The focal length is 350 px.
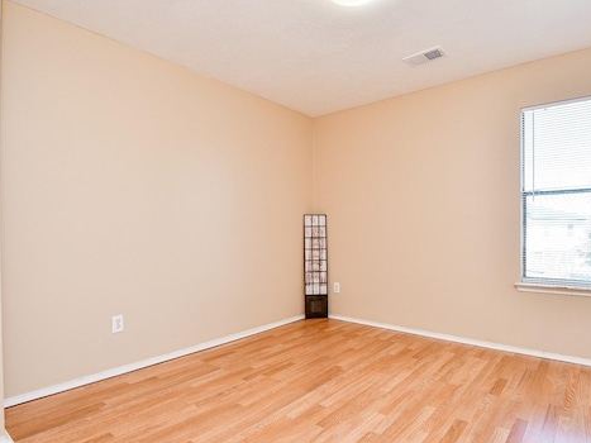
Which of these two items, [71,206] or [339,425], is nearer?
[339,425]

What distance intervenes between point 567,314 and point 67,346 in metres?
3.80

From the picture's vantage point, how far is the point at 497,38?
8.71ft

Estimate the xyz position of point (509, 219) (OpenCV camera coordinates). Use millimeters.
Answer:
(1916, -15, 3136)

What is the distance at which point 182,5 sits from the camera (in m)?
2.29

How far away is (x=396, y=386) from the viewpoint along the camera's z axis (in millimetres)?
2421

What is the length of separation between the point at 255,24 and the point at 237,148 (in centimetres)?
132

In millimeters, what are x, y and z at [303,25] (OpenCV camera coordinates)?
(55, -1370, 2511)

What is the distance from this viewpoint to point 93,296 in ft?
8.38

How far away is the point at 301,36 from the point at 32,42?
1779 mm

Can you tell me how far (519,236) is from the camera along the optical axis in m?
3.08

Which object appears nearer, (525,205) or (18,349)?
(18,349)

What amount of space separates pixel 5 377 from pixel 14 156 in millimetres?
1362

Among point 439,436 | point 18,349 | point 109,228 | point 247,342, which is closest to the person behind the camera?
point 439,436

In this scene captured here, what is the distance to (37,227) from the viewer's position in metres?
2.32

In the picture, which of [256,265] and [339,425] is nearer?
[339,425]

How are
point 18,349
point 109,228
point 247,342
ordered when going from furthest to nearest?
1. point 247,342
2. point 109,228
3. point 18,349

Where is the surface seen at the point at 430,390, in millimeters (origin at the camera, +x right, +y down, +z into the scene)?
(918, 1146, 2357)

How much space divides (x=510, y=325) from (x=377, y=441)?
1.99 meters

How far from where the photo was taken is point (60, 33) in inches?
96.1

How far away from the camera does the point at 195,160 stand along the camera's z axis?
3221mm

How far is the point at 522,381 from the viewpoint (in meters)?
2.48

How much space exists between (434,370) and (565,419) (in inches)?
33.9
